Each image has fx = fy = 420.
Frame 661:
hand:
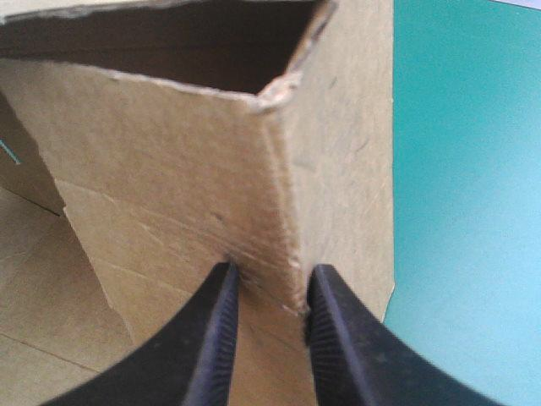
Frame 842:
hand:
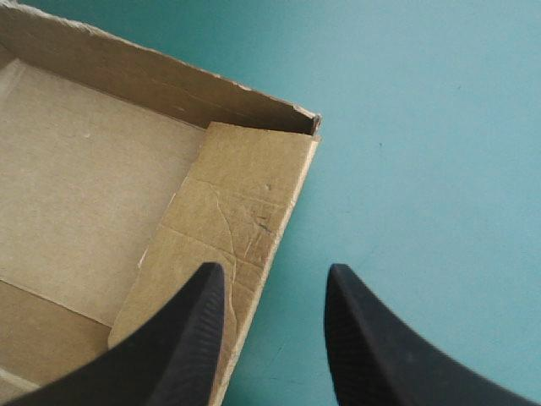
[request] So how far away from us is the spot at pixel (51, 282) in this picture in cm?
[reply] 34.1 cm
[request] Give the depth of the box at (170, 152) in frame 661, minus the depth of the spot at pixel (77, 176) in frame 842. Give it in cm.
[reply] -25.5 cm
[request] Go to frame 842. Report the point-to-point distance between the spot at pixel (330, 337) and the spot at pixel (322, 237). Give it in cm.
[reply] 23.8 cm
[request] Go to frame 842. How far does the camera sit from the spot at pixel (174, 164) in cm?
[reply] 36.0 cm
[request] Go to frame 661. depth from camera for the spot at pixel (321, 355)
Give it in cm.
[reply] 10.0 cm
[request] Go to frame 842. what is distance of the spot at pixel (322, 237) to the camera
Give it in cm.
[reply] 34.8 cm
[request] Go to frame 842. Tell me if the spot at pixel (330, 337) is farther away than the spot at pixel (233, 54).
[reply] no
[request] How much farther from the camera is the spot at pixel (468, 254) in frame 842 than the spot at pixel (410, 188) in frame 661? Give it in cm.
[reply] 5.8 cm
